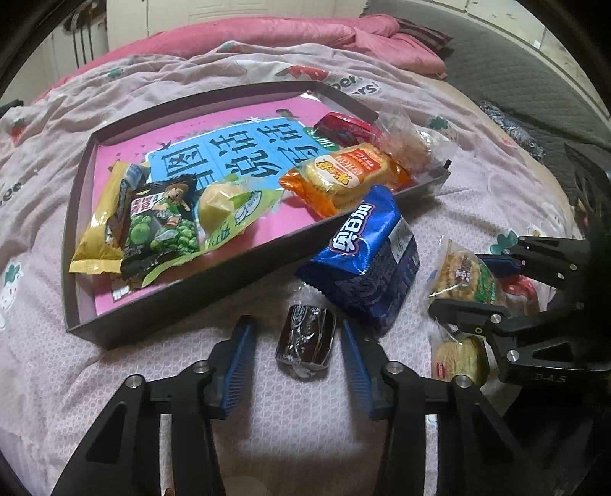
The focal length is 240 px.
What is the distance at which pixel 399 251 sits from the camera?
0.117 metres

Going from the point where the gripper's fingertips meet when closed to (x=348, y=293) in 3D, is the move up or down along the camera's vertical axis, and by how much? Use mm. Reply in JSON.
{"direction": "up", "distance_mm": 19}

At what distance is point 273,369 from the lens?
0.109 meters

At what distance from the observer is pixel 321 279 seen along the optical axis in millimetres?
111

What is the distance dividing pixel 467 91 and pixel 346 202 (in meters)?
1.536

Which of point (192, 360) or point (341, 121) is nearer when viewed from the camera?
point (192, 360)

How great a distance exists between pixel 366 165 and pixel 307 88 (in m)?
0.201

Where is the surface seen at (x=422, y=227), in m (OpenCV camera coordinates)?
(0.100, -0.028, 0.174)

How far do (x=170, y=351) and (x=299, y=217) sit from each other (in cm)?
11.5

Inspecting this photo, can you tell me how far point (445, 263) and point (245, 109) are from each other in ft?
0.874

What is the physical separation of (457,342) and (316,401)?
86 millimetres

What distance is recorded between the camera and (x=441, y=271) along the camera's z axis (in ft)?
0.464

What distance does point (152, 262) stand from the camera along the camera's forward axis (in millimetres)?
109

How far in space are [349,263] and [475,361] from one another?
0.100m

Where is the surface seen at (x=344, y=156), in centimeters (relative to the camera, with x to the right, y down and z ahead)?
(3.3, -7.8, 16.0)

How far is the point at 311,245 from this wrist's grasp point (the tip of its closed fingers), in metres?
0.044

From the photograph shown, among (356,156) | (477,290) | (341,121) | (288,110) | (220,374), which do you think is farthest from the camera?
(288,110)

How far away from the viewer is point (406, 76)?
0.390 metres

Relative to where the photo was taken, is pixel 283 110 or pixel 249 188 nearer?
pixel 249 188

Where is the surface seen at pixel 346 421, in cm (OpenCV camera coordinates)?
(2.3, 8.2, 9.9)

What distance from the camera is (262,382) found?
0.344 feet

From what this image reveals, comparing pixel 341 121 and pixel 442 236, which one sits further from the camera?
pixel 341 121

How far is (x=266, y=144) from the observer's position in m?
0.197

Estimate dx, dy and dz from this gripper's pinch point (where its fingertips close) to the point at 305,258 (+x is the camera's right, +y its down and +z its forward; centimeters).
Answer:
(0.3, -3.6, 1.0)

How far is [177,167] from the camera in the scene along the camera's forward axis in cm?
17.0

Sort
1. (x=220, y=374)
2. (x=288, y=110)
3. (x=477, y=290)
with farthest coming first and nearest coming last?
1. (x=288, y=110)
2. (x=477, y=290)
3. (x=220, y=374)

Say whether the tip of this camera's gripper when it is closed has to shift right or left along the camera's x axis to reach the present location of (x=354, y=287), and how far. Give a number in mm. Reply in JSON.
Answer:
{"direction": "right", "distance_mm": 25}
